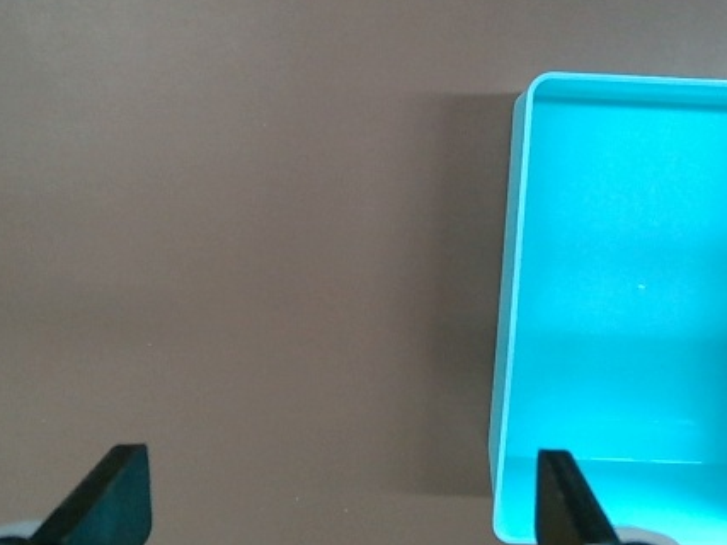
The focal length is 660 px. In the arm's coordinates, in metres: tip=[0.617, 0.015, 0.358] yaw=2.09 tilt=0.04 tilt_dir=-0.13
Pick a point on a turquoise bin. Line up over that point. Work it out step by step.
Turquoise bin: pixel (700, 225)
Spot straight below the gripper: (384, 234)
Offset right in the image ≈ 0.248 m
Offset up in the image ≈ 0.005 m
Image right, in the arm's axes = (cos(yaw), sin(yaw)) = (cos(2.09), sin(2.09)) = (-0.496, 0.868)
Image up, in the arm's axes = (-sin(yaw), cos(yaw)) = (-0.868, -0.496)
Move = offset right × image right + offset up × image up = 0.248 × (-0.496, 0.868) + 0.005 × (-0.868, -0.496) = (-0.127, 0.213) m
Goal = tip + move = (0.617, 0.015) + (-0.127, 0.213) = (0.490, 0.228) m
Length of the move = √((-0.127)² + 0.213²) = 0.248 m
Lined up already (within 0.02 m)? 0.248 ≥ 0.02, so no
